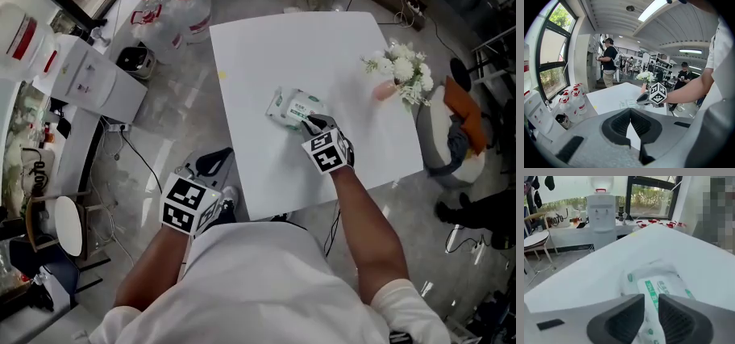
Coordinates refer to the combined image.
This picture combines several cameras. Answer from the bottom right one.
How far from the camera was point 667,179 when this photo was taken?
4.089 feet

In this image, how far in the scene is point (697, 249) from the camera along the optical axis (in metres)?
0.321

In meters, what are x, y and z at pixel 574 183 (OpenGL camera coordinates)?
(-0.929, 1.126, -1.113)

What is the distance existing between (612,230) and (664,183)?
4.152ft

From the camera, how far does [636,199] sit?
1.450 metres

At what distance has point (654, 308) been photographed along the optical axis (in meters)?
0.137

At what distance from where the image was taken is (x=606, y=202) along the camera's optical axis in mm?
884

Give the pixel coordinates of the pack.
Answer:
[661, 278]

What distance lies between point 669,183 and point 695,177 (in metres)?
0.487

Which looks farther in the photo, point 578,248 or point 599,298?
point 578,248

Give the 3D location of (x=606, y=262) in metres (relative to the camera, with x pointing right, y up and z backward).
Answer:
(-0.064, -0.007, -0.265)

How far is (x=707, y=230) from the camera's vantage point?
3.940ft

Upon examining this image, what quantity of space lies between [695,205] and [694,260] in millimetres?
1344

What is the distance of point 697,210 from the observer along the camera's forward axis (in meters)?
1.015

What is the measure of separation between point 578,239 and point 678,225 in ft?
5.326

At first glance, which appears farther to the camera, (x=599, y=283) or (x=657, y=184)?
(x=657, y=184)

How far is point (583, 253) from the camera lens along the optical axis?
153.6 centimetres
